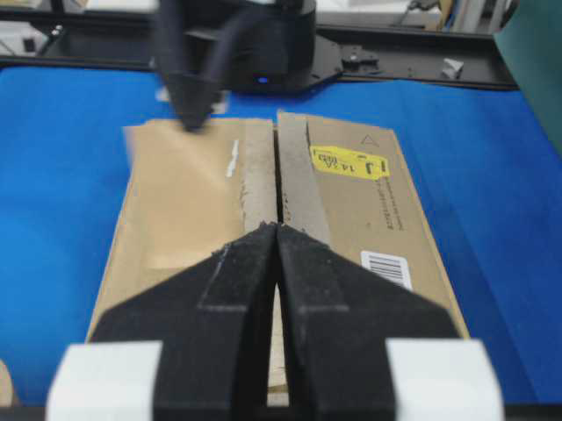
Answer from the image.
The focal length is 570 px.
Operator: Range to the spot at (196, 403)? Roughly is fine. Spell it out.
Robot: Seventy-five millimetres.
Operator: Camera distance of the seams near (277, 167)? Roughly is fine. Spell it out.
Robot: Four hundred thirty-five millimetres.
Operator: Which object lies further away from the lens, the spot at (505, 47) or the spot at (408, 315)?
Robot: The spot at (505, 47).
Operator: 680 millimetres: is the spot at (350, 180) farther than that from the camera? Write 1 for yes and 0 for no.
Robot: 0
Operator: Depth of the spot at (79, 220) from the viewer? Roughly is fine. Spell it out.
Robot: Five hundred twenty millimetres.
